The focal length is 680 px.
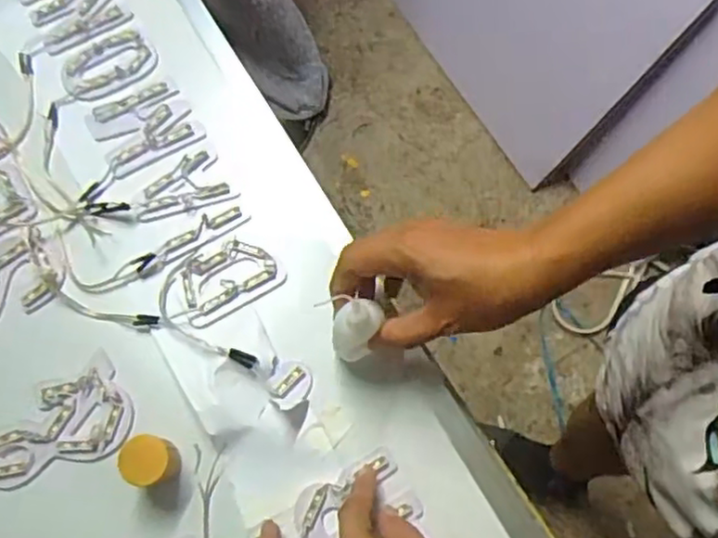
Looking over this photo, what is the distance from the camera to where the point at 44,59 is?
598mm

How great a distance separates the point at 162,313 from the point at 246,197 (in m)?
0.116

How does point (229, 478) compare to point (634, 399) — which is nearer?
point (229, 478)

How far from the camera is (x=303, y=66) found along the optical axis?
1.316 m

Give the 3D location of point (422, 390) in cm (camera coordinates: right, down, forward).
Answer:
(4.9, 9.2, 52.0)

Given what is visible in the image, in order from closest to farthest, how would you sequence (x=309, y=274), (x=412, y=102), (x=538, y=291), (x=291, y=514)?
(x=538, y=291)
(x=291, y=514)
(x=309, y=274)
(x=412, y=102)

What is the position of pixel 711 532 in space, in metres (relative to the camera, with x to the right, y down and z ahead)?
(0.240, 0.180, 0.464)

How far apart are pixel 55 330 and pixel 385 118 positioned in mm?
1009

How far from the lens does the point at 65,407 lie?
1.647 ft

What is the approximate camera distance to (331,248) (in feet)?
1.775

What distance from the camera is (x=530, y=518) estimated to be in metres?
0.505

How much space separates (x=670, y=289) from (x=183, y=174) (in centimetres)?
41.8

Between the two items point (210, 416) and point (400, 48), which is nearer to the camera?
point (210, 416)

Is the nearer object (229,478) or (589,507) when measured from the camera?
(229,478)

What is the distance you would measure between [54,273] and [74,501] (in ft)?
0.570

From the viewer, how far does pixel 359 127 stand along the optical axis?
1.414 meters

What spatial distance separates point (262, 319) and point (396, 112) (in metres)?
0.969

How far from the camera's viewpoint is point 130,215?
1.808 feet

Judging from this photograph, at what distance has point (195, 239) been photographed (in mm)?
544

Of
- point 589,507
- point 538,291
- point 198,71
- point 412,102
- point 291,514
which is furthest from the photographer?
point 412,102

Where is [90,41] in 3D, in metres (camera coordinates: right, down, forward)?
(-0.238, -0.202, 0.604)

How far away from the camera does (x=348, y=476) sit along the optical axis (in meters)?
0.489

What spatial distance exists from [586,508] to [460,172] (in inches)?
26.63
